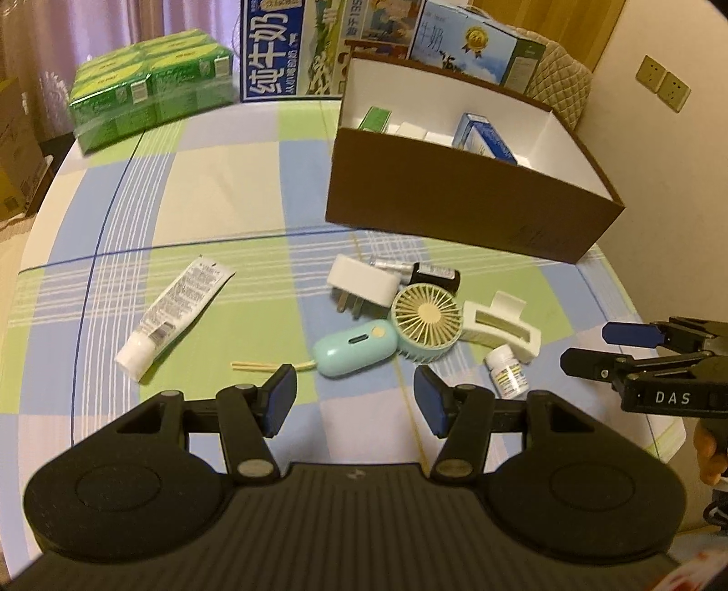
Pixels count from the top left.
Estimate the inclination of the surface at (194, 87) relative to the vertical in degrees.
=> 2
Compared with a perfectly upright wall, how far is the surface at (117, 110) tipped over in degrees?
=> 0
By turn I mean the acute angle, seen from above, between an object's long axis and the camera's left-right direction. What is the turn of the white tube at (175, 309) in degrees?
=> 67
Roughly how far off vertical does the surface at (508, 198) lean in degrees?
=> 1
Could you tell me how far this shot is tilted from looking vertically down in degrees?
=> 34
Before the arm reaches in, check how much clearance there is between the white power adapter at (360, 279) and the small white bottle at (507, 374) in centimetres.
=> 10.0
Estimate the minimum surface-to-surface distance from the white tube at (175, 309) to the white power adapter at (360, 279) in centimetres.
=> 9.3
